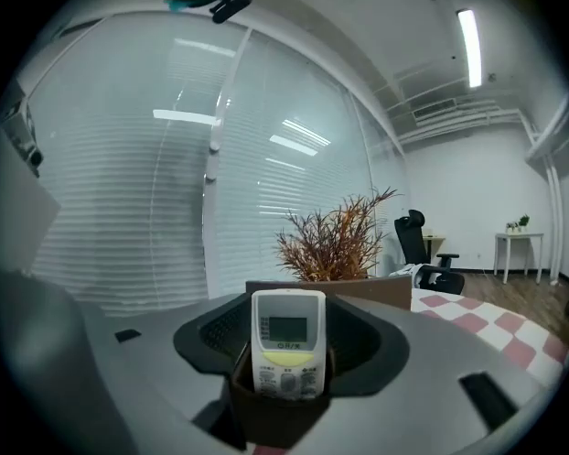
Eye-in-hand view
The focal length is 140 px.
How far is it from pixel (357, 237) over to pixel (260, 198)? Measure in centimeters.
36.5 cm
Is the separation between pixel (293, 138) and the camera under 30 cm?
No
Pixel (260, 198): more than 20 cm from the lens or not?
Yes
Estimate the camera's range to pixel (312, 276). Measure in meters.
0.237 m
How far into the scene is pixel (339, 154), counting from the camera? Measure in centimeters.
76.6 cm
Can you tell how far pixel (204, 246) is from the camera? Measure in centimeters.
35.1 cm
